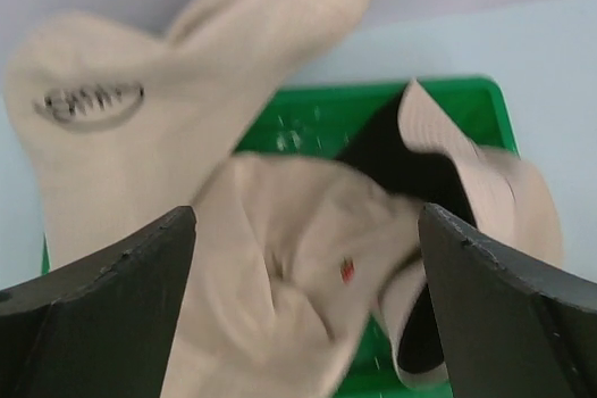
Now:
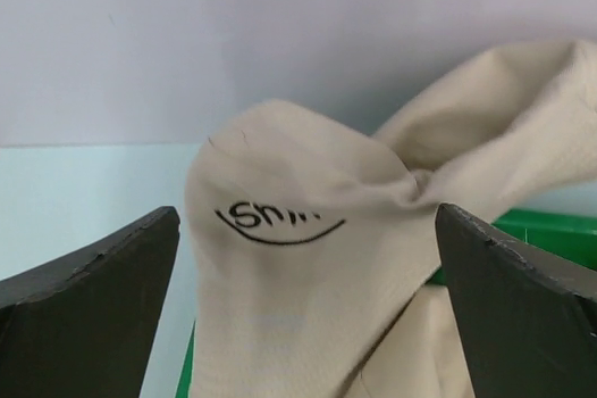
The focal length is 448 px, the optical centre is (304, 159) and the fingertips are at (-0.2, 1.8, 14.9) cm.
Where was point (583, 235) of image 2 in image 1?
[346, 100]
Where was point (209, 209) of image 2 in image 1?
[27, 103]
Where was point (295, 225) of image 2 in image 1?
[103, 106]
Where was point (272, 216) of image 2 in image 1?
[82, 100]
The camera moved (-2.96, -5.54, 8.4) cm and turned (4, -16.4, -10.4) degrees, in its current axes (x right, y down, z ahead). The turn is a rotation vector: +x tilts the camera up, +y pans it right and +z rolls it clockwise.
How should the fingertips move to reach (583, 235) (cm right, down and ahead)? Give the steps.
In image 1: (346, 100)
Lens distortion: too large to triangulate
Depth by eye ≈ 26.1 cm
Right of the camera ≈ 16.7 cm
Down from the camera ≈ 4.6 cm
From the fingertips = (right, down, depth) - fingertips = (16.7, 4.6, 26.1) - (-0.2, 1.8, 14.9) = (16.9, 2.8, 11.2) cm
Would closing now pinch that exact spot? no
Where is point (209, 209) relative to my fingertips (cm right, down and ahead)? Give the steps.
In image 1: (27, 103)
Lens distortion: small
Corrected for the turn = (27, 103) rotated by (-4, 16.4, 10.4) degrees = (192, 107)
Parallax in y = 107 - 209 = -102 px
Pixels from centre = 107 - 159 = -52 px
Depth = (focal length * move down - pixels from centre * move ahead) / parallax = (448 * (-5.54) - (-52) * 8.4) / (-102) = (-2481.92 - (-436.8)) / (-102) = -2045.12 / (-102) = 20.1 cm
Right of the camera = (x - centre x) * depth / focal length = (209 - 304) * 20.1 / 448 = -4.3 cm
Down from the camera = (y - centre y) * depth / focal length = (209 - 159) * 20.1 / 448 = 2.2 cm
From the fingertips = (right, down, depth) - fingertips = (-4.3, 2.2, 20.1) - (-0.2, 1.8, 14.9) = (-4.1, 0.4, 5.2) cm
Would closing now pinch that exact spot? no
